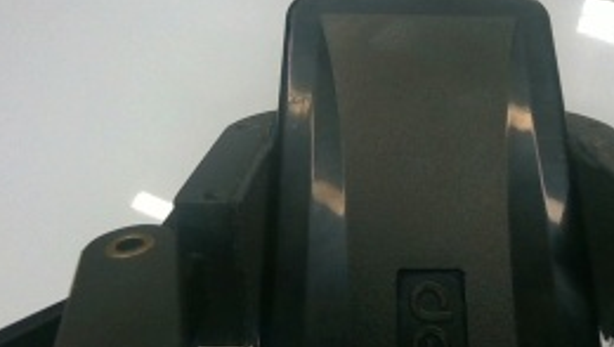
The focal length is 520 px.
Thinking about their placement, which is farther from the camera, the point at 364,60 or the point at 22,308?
the point at 22,308

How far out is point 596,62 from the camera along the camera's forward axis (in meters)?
0.21

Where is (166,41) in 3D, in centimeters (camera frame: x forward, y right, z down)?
(25.3, -6.6, -6.3)

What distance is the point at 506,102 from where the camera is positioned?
8.3cm

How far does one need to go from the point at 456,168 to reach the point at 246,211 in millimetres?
33

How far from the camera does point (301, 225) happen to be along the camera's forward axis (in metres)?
0.08

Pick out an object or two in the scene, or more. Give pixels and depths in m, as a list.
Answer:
- board [55, 50]: 0.263 m
- eraser [421, 166]: 0.080 m

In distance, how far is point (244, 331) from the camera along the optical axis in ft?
0.25

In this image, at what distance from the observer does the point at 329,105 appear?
0.289 ft

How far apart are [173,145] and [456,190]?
0.16 meters

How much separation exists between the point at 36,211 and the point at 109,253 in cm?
16.4

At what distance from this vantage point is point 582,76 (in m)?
0.20

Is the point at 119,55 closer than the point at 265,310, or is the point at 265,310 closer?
the point at 265,310

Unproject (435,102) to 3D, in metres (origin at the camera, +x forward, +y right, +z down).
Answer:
(0.085, 0.022, -0.012)

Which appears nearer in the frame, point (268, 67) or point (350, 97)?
point (350, 97)

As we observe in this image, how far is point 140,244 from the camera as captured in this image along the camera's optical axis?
0.07 m

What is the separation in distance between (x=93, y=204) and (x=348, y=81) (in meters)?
0.15

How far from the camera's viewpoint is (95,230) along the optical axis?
0.20 m
